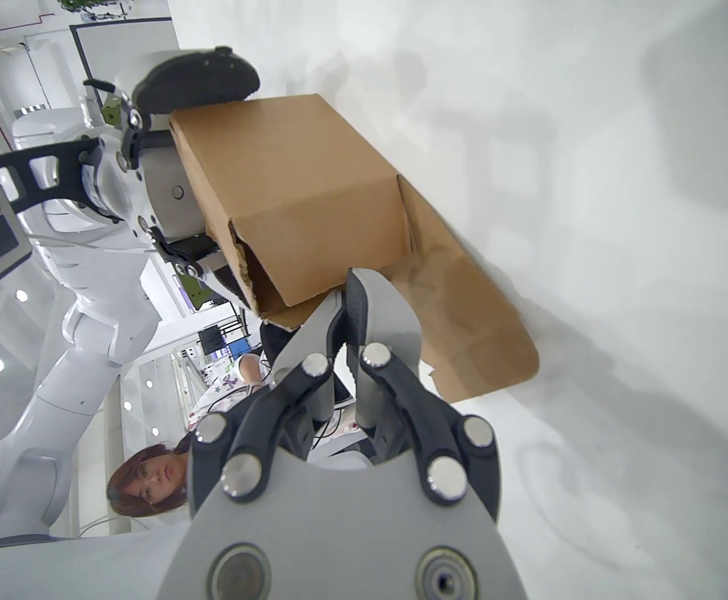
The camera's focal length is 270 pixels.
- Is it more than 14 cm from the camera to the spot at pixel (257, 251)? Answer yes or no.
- no
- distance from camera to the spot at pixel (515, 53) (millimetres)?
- Estimated at 71 mm.
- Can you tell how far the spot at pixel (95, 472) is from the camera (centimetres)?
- About 357.5 cm.
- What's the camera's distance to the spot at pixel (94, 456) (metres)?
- I'd estimate 3.693 m.
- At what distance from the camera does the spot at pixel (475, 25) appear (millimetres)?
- Looks like 77 mm.
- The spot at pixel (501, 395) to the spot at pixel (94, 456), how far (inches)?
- It comes to 235.2 in.
